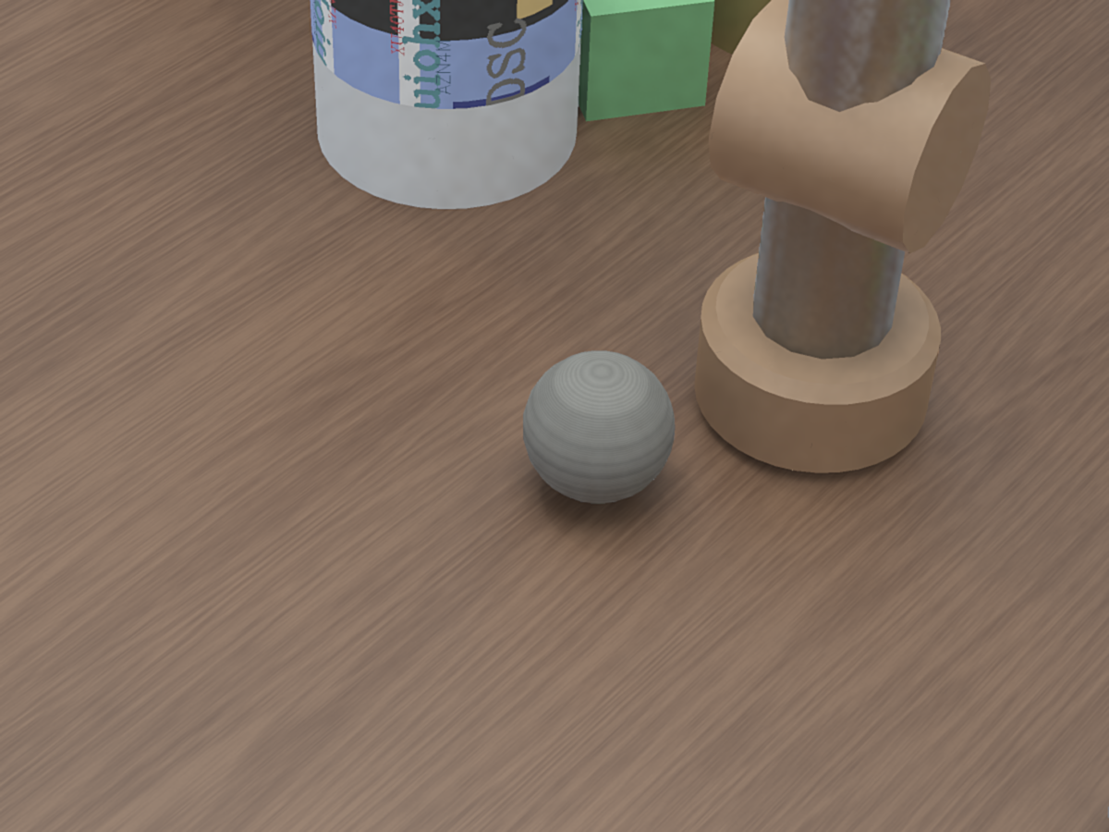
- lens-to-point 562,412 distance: 621 mm
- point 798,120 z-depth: 590 mm
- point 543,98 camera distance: 729 mm
